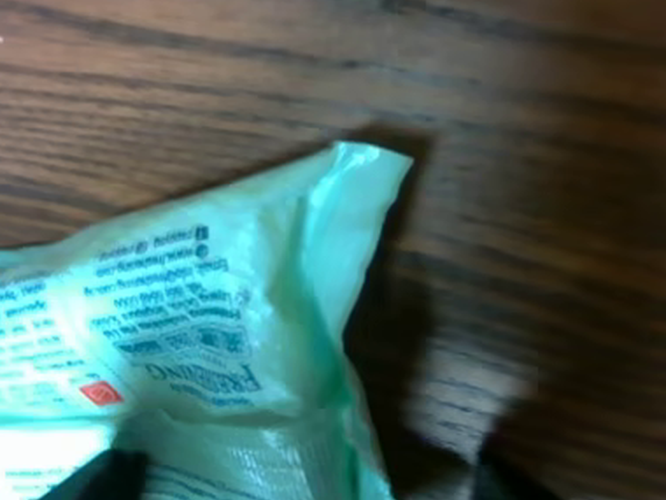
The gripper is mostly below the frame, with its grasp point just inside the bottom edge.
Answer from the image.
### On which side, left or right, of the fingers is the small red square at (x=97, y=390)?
Left.

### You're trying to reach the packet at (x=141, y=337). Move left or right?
Left.

